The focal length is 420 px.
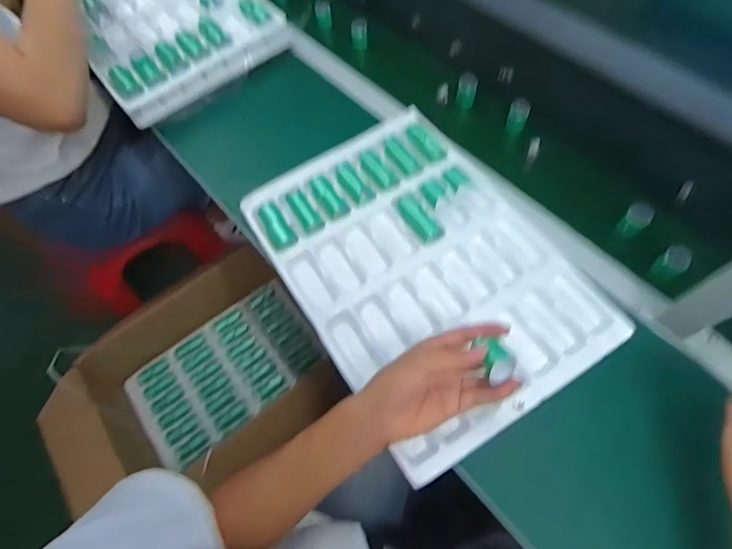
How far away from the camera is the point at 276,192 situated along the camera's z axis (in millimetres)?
637

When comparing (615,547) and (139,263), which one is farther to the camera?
(139,263)

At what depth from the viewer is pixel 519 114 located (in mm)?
669

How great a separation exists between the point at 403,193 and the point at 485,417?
322mm

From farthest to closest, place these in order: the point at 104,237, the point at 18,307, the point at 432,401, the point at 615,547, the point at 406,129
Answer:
the point at 18,307 > the point at 104,237 > the point at 406,129 > the point at 615,547 > the point at 432,401

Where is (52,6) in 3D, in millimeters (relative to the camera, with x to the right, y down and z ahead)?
(-440, -376, 593)

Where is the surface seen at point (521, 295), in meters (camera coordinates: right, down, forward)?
(0.199, 0.028, 0.542)

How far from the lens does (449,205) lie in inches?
23.53

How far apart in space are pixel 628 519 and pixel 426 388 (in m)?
0.30

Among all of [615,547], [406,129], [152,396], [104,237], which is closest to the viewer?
[615,547]

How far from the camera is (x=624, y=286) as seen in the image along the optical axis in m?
0.54

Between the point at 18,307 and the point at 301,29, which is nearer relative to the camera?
the point at 301,29

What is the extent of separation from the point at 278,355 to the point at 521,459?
66.0 cm

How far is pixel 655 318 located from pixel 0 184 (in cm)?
103.0

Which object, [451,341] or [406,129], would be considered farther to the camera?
[406,129]

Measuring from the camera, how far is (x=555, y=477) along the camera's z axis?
54.5 centimetres

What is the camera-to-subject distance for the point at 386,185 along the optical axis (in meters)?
0.62

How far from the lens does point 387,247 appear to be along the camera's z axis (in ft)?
1.90

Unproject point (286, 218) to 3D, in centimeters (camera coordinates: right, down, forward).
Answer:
(-11.5, -8.0, 60.7)

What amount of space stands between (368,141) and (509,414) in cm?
44.1

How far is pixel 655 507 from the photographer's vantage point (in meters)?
0.47

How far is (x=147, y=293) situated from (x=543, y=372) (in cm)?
105.1

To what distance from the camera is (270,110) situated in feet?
2.50
